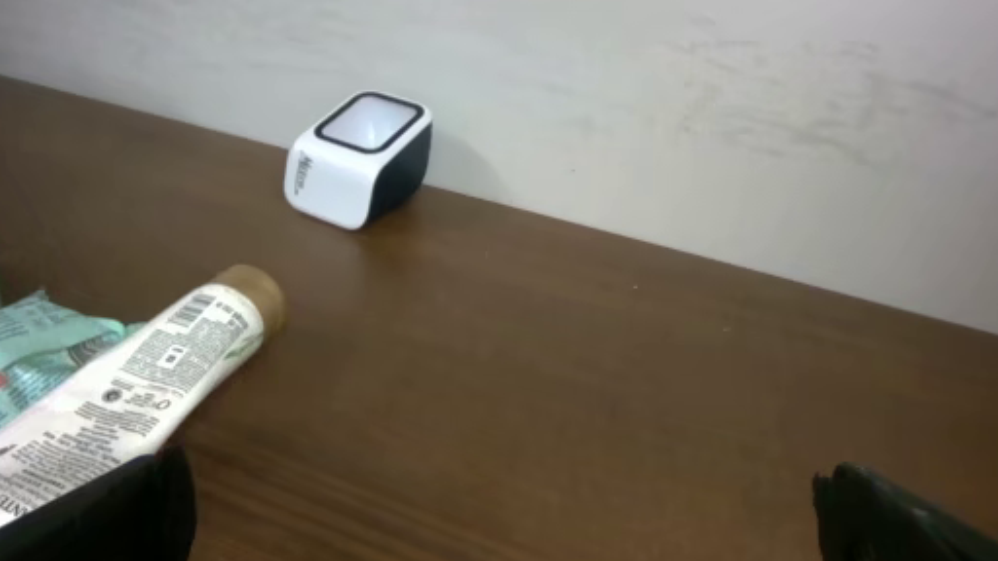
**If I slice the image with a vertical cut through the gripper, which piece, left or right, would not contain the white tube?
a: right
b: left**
a

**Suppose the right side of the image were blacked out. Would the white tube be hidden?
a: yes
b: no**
b

